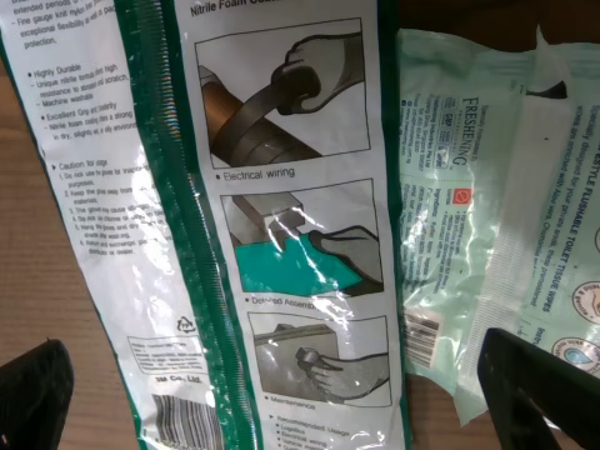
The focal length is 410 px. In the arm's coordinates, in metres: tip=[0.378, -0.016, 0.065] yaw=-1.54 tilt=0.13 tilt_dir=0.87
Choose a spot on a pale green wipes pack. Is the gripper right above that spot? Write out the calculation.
Pale green wipes pack: pixel (535, 155)
Where the gripper would land: (280, 278)
Error right in the picture ≈ 0.068 m
Error up in the picture ≈ 0.046 m
Picture right, in the arm's axes = (cos(yaw), sin(yaw)) = (cos(-1.54), sin(-1.54)) = (0.031, -1.000)
Picture up, in the arm's axes = (-sin(yaw), cos(yaw)) = (1.000, 0.031)
Move = error right × picture right + error up × picture up = 0.068 × (0.031, -1.000) + 0.046 × (1.000, 0.031) = (0.048, -0.067) m
Target = tip + move = (0.378, -0.016) + (0.048, -0.067) = (0.426, -0.083) m
Distance to move = √(0.048² + (-0.067)²) = 0.082 m
Lined up (within 0.02 m)? 0.082 ≥ 0.02, so no
